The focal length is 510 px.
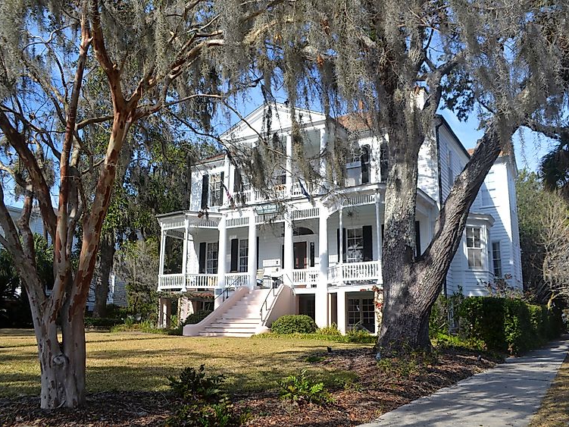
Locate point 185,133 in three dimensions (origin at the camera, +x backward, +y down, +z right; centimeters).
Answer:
(-1106, -173, -214)

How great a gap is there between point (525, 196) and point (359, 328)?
26.2m

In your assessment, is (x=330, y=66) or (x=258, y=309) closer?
(x=330, y=66)

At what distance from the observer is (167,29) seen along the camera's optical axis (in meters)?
6.68

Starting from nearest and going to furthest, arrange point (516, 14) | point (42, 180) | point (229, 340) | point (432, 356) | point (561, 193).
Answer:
point (42, 180) < point (516, 14) < point (432, 356) < point (229, 340) < point (561, 193)

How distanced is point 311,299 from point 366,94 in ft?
52.7

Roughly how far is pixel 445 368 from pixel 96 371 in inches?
245

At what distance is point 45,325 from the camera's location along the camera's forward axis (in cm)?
541

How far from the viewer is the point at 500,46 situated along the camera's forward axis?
25.4ft

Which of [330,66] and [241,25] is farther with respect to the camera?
[330,66]

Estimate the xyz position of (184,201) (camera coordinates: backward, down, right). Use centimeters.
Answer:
(-1253, -30, -244)

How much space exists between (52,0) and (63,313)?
12.3 ft

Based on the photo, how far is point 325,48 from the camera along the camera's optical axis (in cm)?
748

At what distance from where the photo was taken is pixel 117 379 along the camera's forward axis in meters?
7.96

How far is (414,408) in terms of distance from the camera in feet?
20.8

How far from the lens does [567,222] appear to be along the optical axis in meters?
30.3

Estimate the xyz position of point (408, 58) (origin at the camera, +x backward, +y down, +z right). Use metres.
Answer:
(-9.47, -2.86, 2.30)

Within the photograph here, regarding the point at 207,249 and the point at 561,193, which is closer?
the point at 561,193

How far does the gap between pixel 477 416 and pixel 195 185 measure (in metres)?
21.5

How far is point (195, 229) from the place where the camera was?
81.8 ft

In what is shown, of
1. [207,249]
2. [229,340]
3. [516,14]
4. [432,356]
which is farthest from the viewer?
[207,249]

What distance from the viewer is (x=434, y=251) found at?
10.3 meters

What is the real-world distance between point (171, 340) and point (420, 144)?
11.1m
